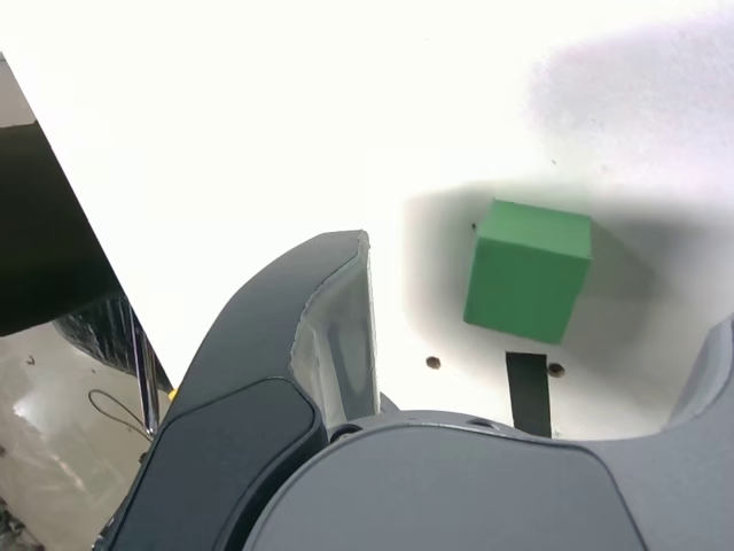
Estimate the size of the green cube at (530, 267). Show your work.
Real size ≈ 5.3 cm
Edges: (518, 334), (541, 207)
Apparent size = sqrt((541 - 518)^2 + (334 - 207)^2) = 129 px
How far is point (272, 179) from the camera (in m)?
0.235
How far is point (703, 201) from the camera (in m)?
0.165
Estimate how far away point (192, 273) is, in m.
0.297
